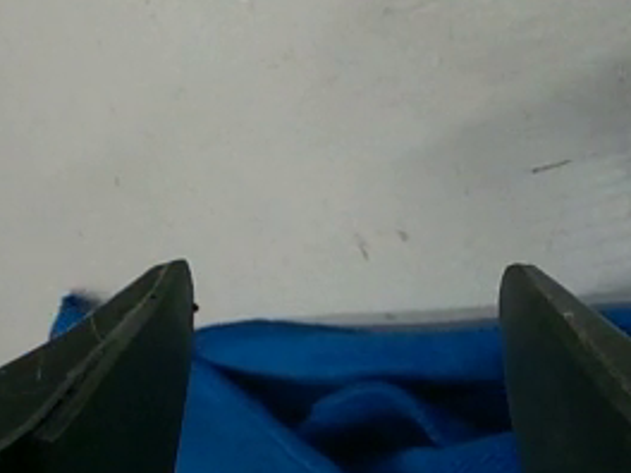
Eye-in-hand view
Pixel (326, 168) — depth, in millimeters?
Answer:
225 millimeters
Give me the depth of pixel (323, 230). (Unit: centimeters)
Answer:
23.7 centimeters
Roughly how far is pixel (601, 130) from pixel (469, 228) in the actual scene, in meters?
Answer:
0.043 meters
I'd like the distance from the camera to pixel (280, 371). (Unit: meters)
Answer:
0.267 meters
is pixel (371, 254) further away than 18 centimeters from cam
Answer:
Yes
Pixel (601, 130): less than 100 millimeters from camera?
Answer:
No
